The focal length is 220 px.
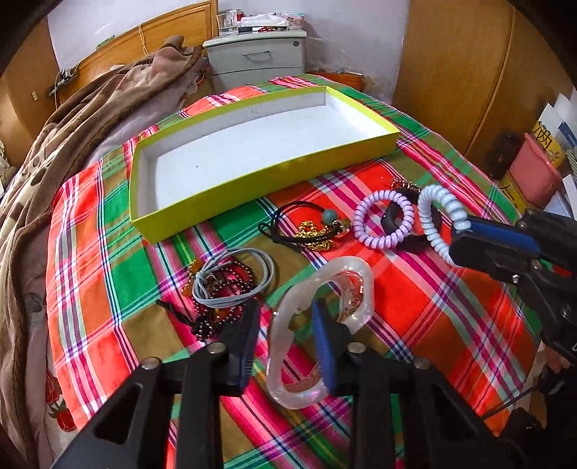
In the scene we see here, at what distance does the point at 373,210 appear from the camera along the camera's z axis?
0.606ft

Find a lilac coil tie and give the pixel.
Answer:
(382,220)

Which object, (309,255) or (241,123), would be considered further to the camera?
(241,123)

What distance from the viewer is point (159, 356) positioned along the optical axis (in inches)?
4.91

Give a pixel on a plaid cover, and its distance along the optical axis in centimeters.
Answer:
(450,289), 14.3 centimeters

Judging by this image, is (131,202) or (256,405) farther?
(131,202)

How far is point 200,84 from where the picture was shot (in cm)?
67.4

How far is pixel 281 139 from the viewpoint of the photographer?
0.768 ft

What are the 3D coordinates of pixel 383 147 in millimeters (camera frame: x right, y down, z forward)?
(107, -110, 207)

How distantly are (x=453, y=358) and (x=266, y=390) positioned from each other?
0.14 metres

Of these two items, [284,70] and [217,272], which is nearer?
[217,272]

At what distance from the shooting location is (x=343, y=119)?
0.26 meters

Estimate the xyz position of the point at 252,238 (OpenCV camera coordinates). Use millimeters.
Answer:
(-25, -8, 171)

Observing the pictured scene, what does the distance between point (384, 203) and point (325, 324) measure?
144 millimetres

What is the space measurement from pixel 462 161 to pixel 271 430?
384 millimetres

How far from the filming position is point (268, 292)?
0.492 feet

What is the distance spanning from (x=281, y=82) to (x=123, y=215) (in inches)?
14.58

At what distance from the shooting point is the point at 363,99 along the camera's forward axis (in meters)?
0.30

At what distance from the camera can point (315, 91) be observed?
26.4 centimetres

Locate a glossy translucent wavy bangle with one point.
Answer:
[280,349]
